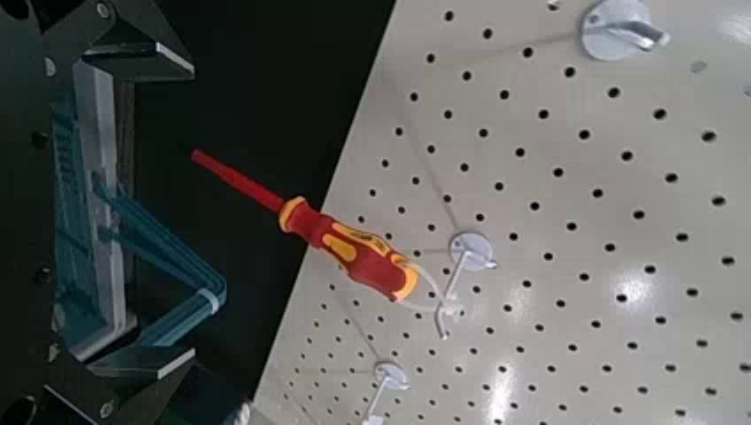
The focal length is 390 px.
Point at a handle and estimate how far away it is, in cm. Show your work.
Pixel: (374, 264)
Endpoints: (281, 214), (414, 283)
Span in pixels = √((414 - 281)² + (283 - 214)²) = 150 px
True span ≈ 9.8 cm
Depth = focal length × true span / span in pixels = 390 × 9.8 / 150 = 25.5 cm
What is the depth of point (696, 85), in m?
0.22
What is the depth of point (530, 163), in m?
0.27
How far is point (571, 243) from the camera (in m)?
0.28
